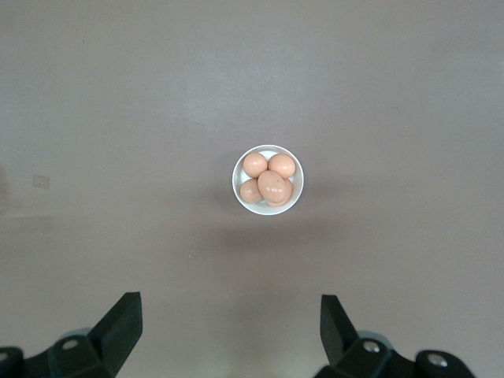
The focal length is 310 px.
Can you confirm the egg near (x=254, y=161) lies to the right of the end effector? (yes/no)
Answer: yes
Going 160 mm along the direction the fingers point: short of the egg near (x=254, y=161) still? (yes/no)
Answer: yes
Would you need to slide right to line up with the bowl near (x=261, y=208)? (yes/no)
Answer: yes
Where is the egg near (x=254, y=161) vertically relative to where my hand is pointing, in the wrist camera image?
Answer: 67 mm up
